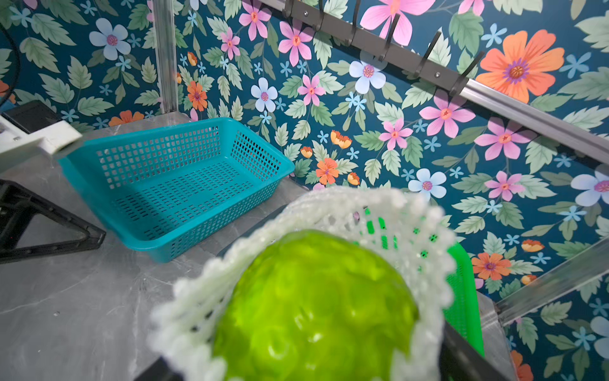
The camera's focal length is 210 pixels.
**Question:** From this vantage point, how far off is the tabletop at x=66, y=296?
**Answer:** Roughly 31.0 centimetres.

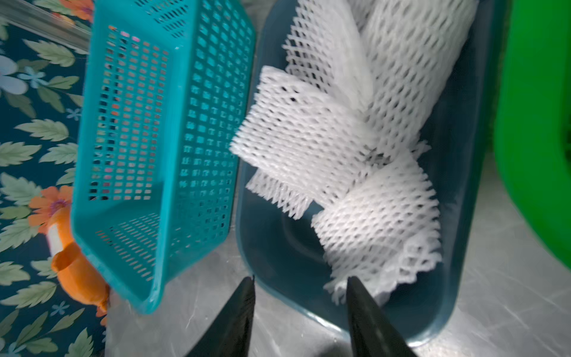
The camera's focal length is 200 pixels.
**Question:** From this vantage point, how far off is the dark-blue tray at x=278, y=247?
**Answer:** Roughly 20.9 centimetres.

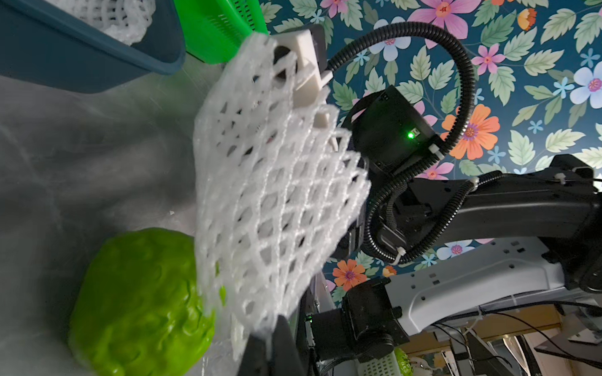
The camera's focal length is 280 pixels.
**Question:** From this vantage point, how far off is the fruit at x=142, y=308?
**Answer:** Roughly 11.7 centimetres.

